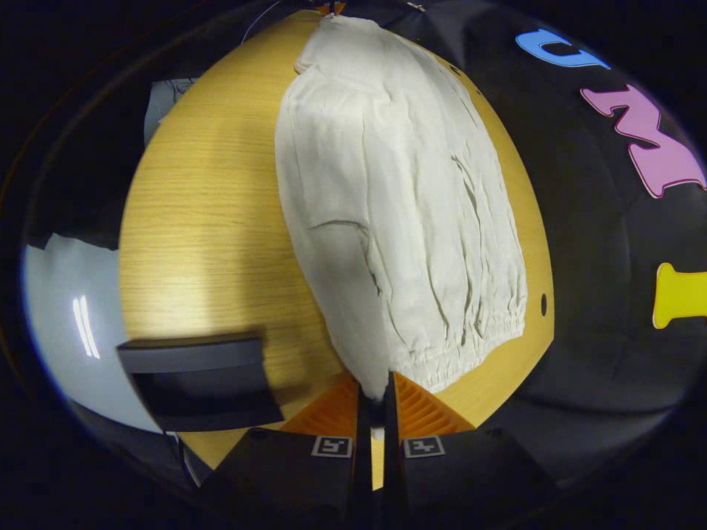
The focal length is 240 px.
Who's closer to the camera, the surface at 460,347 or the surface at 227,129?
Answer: the surface at 227,129
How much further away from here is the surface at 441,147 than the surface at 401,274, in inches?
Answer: around 1.9 inches
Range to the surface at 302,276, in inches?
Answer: around 5.5 inches
